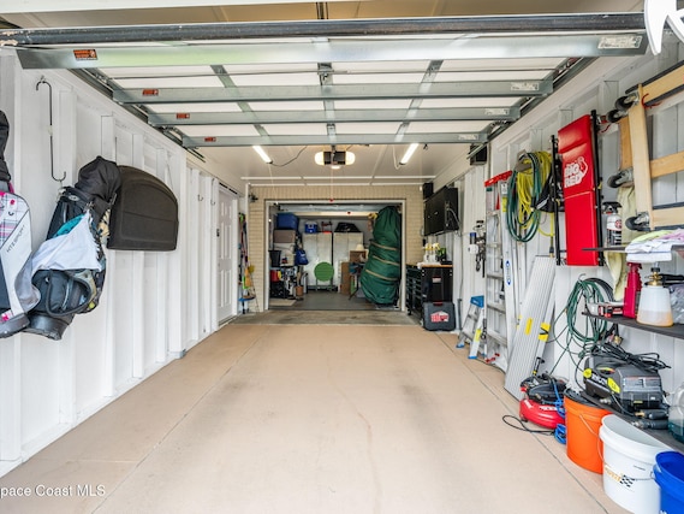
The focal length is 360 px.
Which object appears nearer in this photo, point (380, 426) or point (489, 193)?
point (380, 426)

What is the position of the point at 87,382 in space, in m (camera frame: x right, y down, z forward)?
(-2.01, 0.98, 2.73)

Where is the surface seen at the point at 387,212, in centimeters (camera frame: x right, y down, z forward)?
(102, -100, 811)

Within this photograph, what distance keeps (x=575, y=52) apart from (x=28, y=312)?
330 centimetres

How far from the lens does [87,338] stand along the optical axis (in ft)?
8.91

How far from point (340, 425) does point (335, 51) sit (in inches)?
93.6

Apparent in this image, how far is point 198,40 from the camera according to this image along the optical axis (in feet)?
4.89

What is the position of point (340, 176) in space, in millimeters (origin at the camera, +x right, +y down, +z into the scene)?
(-32, -1540, 6845)

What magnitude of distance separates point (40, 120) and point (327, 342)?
3832mm

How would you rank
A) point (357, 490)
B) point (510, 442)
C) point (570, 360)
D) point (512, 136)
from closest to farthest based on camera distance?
point (357, 490)
point (510, 442)
point (570, 360)
point (512, 136)

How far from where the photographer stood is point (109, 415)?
2.70 metres

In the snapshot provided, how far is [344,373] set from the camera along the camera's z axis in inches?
146

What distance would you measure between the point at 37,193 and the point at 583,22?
3.08 metres

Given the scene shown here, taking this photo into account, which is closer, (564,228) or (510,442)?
(510,442)

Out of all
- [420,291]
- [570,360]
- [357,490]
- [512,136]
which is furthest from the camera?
[420,291]

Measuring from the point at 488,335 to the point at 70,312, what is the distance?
3.96m

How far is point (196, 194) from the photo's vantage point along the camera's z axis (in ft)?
15.6

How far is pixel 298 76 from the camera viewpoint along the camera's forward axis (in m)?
2.53

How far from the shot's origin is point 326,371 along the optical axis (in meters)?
3.76

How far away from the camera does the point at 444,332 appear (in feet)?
18.6

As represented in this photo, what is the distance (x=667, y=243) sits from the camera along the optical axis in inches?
64.8

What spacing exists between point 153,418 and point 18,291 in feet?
4.50

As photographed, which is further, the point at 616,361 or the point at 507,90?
the point at 507,90
